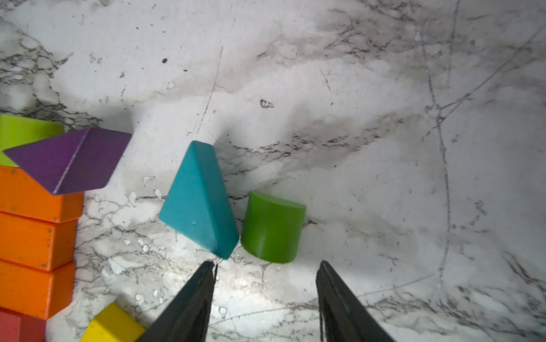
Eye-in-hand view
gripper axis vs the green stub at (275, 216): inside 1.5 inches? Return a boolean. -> True
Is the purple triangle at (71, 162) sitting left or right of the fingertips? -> left
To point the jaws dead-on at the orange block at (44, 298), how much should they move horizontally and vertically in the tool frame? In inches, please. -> 5.6 left, 1.5 down
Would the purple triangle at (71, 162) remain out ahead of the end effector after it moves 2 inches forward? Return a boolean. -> False
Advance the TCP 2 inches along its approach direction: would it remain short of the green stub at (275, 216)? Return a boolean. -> False
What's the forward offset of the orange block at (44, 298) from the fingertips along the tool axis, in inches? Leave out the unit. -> 0.4
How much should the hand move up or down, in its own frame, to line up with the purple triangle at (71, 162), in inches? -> 1.7 up
